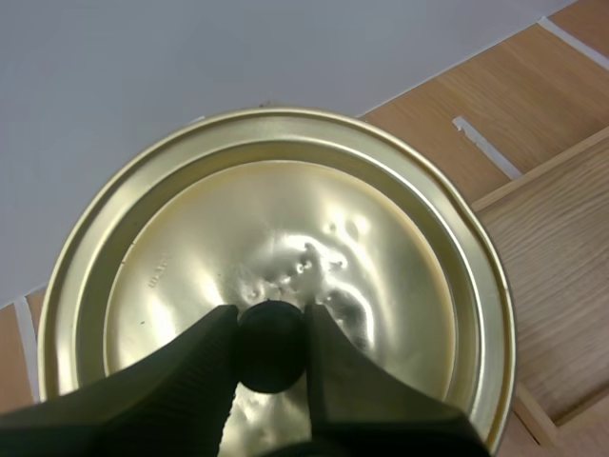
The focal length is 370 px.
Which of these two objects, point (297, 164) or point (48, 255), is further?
point (48, 255)

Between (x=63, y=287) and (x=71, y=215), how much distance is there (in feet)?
0.646

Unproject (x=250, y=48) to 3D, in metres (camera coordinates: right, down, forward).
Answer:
(-0.043, -0.128, 0.262)

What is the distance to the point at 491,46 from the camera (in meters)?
0.406

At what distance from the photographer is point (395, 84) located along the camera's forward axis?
0.377 m

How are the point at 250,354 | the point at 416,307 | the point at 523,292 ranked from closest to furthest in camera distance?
the point at 250,354 < the point at 416,307 < the point at 523,292

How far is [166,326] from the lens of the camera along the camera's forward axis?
0.143 meters

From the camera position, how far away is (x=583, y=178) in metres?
0.314

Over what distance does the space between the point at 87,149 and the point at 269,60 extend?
0.483ft

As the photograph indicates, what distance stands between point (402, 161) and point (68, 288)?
0.439ft

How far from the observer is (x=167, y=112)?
0.270 metres

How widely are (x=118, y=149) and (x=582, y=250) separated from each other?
365 mm

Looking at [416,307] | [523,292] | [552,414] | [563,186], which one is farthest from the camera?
[563,186]

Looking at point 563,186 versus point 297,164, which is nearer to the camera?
point 297,164

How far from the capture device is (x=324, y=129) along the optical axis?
0.145 metres

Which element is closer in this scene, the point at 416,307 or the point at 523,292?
the point at 416,307

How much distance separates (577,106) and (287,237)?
0.362 metres

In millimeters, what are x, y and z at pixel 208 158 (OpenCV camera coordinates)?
(-41, -28, 147)

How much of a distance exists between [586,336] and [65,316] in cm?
31.7

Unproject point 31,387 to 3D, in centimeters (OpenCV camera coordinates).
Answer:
(-23.3, 13.3, 30.6)

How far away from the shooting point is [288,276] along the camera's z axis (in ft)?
0.477

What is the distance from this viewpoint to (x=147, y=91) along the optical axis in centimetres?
25.0

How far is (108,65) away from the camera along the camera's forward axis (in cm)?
22.2
